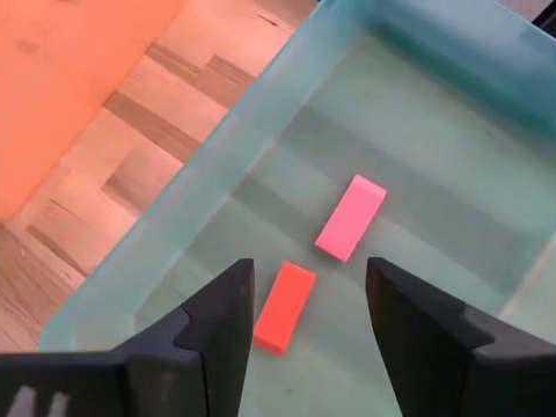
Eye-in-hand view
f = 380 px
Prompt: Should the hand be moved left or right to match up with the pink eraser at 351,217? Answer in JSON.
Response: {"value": "right"}

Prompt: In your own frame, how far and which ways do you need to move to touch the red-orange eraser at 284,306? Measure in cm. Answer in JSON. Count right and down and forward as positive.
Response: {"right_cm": -0.8, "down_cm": 6.9, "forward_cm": 8.2}

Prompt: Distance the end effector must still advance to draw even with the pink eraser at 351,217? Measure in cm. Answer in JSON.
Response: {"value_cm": 10.8}

